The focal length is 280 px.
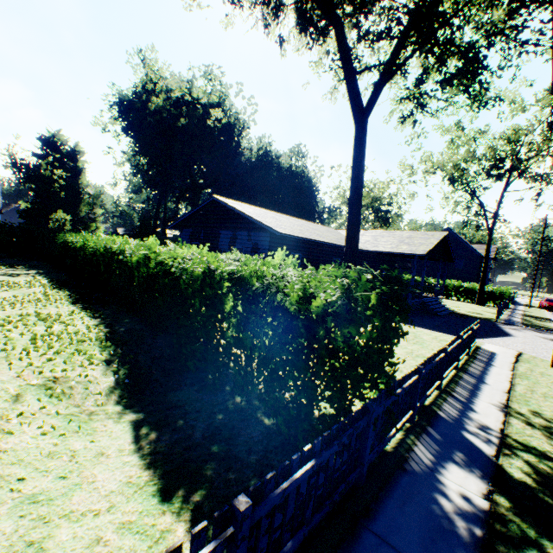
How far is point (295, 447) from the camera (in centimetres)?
488

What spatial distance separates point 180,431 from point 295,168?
58.3 metres

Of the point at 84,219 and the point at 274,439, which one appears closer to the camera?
the point at 274,439

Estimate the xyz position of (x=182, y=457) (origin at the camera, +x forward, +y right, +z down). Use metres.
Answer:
(4.35, -1.47, 2.85)

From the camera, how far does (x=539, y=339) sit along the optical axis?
54.4 ft

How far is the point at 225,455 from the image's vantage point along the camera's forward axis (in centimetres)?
449

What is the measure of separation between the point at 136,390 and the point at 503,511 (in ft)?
21.4

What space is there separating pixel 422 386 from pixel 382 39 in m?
12.1

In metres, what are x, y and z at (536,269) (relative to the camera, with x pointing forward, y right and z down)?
(35.09, 32.96, -0.93)

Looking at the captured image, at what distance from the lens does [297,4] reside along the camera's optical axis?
15.2m

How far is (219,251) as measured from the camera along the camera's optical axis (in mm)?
18797

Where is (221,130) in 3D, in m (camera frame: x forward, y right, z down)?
(44.16, -8.76, -23.25)

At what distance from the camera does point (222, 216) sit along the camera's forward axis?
18609 millimetres

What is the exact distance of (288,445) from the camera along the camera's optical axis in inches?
193

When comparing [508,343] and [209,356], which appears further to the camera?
[508,343]

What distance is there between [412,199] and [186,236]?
27.7 meters

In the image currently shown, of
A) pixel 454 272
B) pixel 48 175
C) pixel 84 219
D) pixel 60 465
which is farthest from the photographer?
pixel 84 219

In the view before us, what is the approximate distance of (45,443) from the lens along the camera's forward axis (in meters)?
4.10

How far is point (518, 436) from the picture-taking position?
582 cm

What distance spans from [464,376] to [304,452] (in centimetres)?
848

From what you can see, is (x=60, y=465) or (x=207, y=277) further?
(x=207, y=277)

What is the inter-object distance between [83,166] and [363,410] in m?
80.7

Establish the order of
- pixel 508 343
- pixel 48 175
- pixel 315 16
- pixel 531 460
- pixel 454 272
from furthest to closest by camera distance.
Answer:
1. pixel 48 175
2. pixel 454 272
3. pixel 315 16
4. pixel 508 343
5. pixel 531 460
